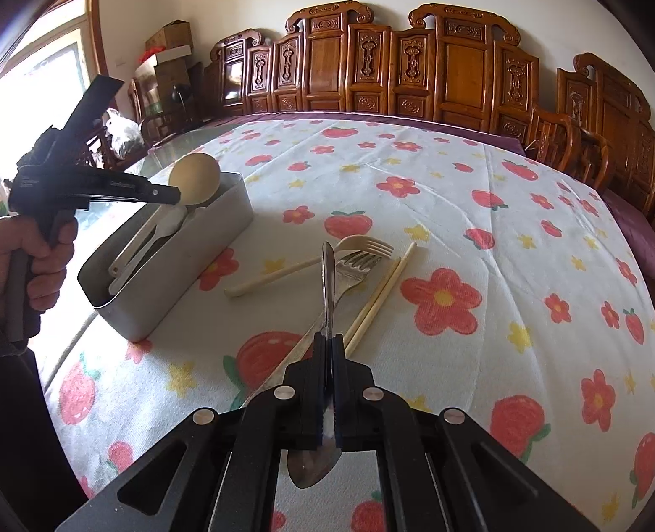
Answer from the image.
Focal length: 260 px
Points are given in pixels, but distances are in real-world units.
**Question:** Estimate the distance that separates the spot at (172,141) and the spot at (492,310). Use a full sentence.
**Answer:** In the real scene, the spot at (172,141) and the spot at (492,310) are separated by 1.079 meters, point to point.

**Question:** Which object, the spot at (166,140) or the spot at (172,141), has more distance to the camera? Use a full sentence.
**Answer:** Comparing how far the spot at (166,140) and the spot at (172,141) are from the camera, the farther is the spot at (166,140).

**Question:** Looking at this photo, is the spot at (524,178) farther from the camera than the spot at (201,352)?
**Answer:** yes

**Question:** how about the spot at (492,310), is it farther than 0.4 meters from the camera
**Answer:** no

